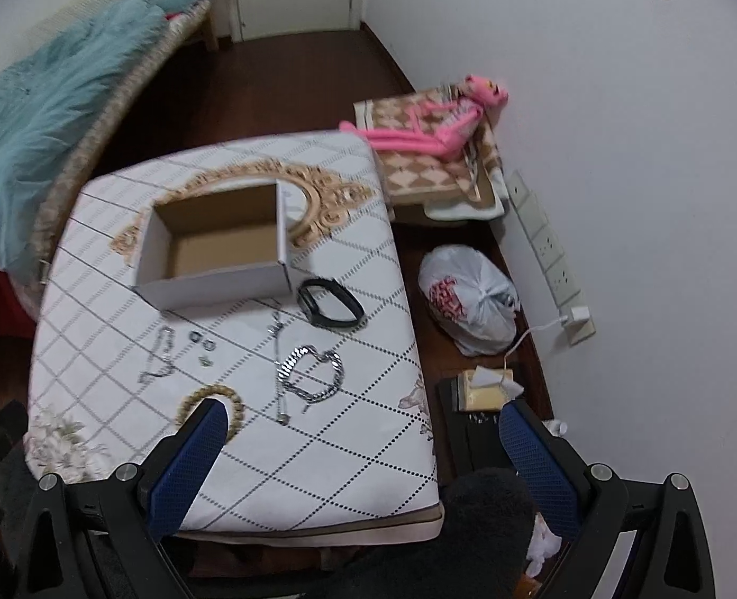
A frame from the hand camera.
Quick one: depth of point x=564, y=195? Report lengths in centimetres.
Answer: Depth: 58.6 centimetres.
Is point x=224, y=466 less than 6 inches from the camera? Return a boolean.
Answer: false
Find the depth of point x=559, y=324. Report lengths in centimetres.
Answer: Approximately 66.8 centimetres.
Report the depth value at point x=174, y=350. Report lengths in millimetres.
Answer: About 339 millimetres.
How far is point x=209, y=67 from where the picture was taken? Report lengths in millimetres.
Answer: Its depth is about 1494 millimetres.
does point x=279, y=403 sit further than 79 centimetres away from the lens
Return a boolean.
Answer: false
